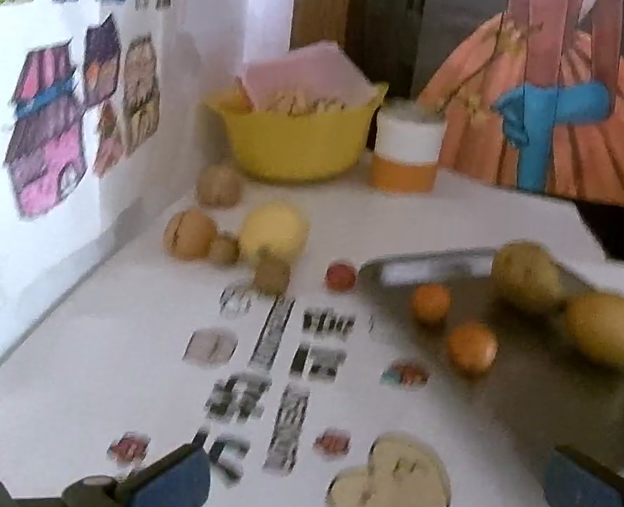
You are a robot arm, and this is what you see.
What's the length of the vector from the table at pixel (471, 214) to the point at (510, 301)?
~21.2cm
What's the length of the vector from the point at (34, 335) to the loose fruits at pixel (272, 231)?
~19.6cm
What's the length of the vector from the point at (504, 182) to the yellow bowl at pixel (294, 143)?
~58.6cm
What's the length of the vector from the point at (383, 346) to the point at (84, 179)?
~24.8cm
What's the length of the vector from the point at (590, 185) to the point at (538, 483)?
~91.9cm
